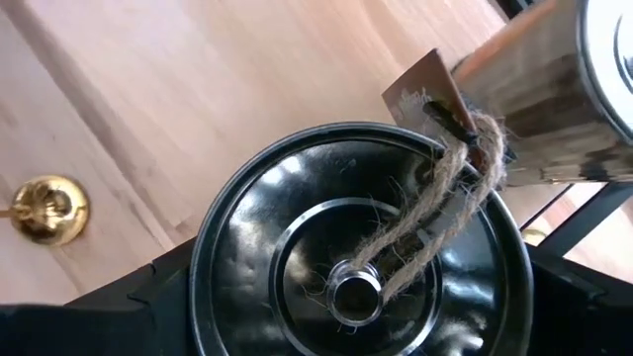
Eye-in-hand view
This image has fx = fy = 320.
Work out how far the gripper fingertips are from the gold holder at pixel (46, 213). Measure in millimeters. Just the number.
315

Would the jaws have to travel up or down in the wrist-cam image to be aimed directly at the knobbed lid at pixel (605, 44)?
up

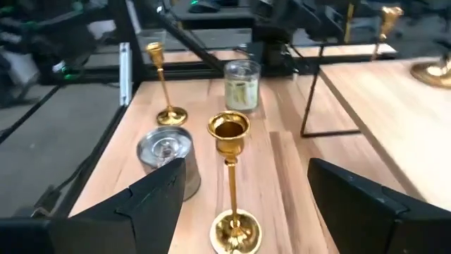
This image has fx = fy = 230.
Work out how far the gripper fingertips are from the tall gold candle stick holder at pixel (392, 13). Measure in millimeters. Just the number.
446

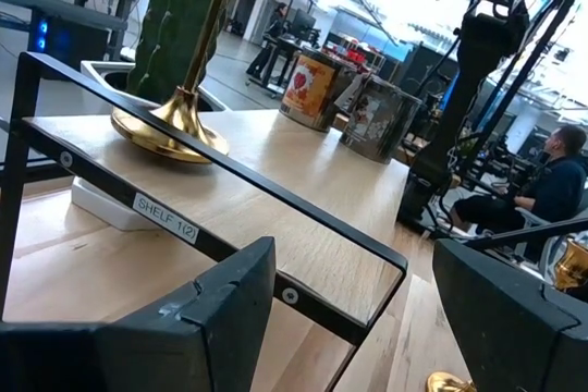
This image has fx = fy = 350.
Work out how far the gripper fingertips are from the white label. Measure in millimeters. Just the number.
112

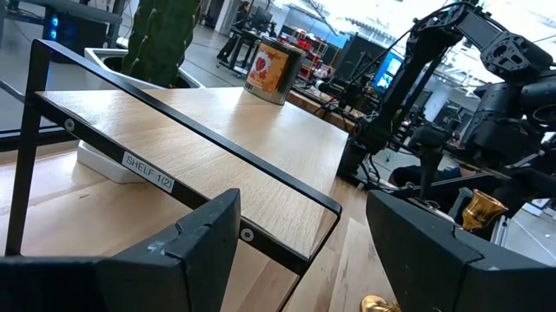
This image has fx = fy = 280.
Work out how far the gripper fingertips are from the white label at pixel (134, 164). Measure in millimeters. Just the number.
115

